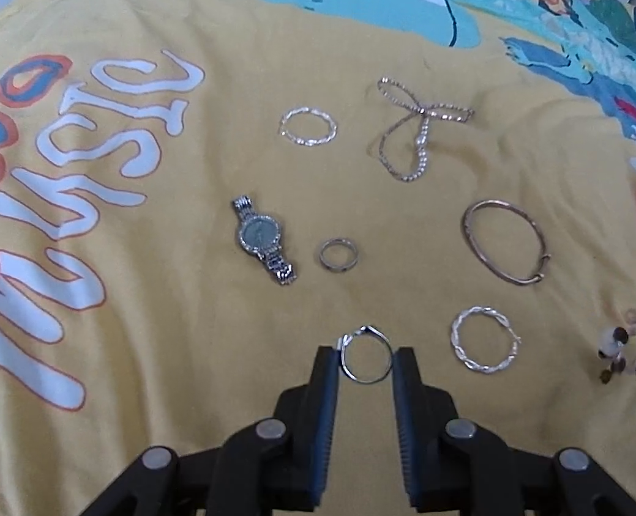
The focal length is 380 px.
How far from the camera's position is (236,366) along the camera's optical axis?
6.35 inches

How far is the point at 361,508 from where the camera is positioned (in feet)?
0.437

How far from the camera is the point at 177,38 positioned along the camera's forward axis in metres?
0.294

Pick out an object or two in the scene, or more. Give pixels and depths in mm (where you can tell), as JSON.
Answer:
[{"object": "bed", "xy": [188, 398], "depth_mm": 149}, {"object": "thin silver ring", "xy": [366, 361]}]

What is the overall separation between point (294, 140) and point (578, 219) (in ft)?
0.749

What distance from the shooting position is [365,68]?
30.0 centimetres

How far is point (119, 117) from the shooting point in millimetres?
232

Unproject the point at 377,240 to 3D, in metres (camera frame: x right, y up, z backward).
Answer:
(0.034, 0.010, -0.212)

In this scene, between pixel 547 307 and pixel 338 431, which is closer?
pixel 338 431

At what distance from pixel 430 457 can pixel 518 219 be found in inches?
8.57

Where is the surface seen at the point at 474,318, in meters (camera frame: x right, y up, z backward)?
(0.086, -0.034, -0.193)

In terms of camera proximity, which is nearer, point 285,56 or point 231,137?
point 231,137

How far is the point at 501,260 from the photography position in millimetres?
217

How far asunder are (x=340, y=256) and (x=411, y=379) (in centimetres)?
11.3

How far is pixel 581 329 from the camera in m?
0.196

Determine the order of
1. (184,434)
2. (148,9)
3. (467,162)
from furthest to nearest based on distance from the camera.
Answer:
(148,9) → (467,162) → (184,434)

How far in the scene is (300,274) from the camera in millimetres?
193

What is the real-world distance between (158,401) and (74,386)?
43 mm
